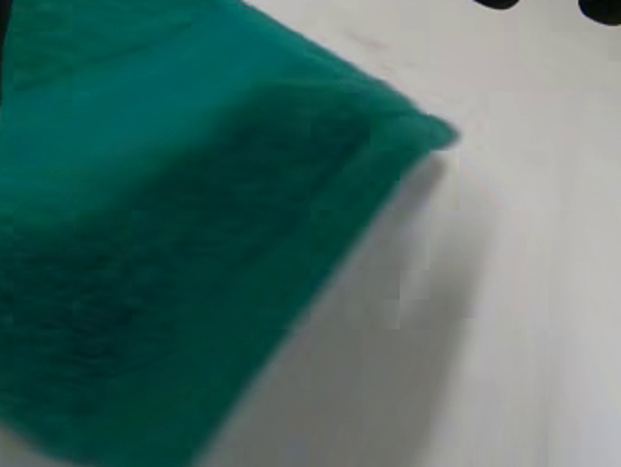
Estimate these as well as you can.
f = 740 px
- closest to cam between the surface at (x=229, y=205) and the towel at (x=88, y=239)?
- Going with the towel at (x=88, y=239).
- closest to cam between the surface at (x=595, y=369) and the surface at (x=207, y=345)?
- Going with the surface at (x=207, y=345).
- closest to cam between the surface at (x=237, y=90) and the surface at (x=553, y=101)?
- Going with the surface at (x=237, y=90).
